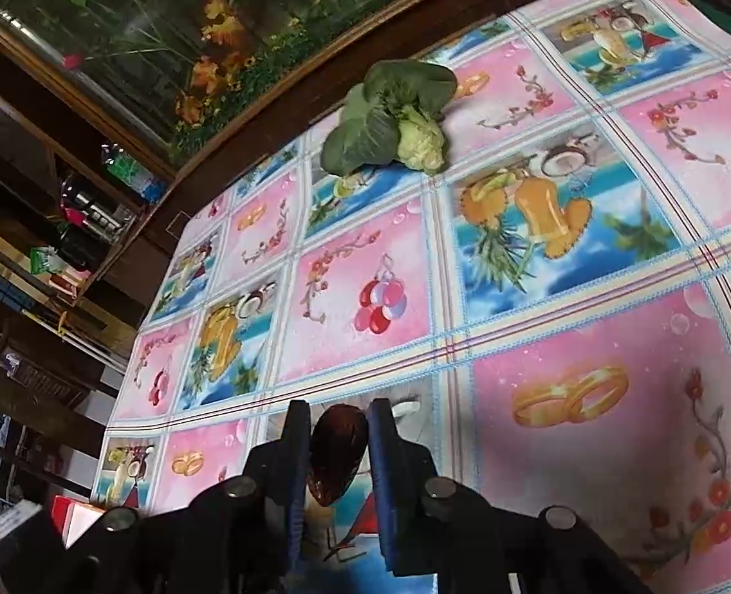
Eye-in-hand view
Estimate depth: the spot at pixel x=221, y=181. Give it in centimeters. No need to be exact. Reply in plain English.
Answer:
The spot at pixel x=221, y=181 sits 132cm from the camera.
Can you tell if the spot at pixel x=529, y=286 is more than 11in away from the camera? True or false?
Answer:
False.
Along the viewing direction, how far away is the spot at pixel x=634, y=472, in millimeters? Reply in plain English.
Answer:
In this image, the depth of the spot at pixel x=634, y=472 is roughly 116mm.
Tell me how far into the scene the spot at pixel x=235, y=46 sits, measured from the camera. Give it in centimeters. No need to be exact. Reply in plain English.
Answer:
The spot at pixel x=235, y=46 lies at roughly 100cm from the camera.
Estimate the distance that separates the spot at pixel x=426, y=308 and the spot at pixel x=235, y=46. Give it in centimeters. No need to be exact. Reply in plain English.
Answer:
Going straight from the spot at pixel x=426, y=308 to the spot at pixel x=235, y=46 covers 118cm.
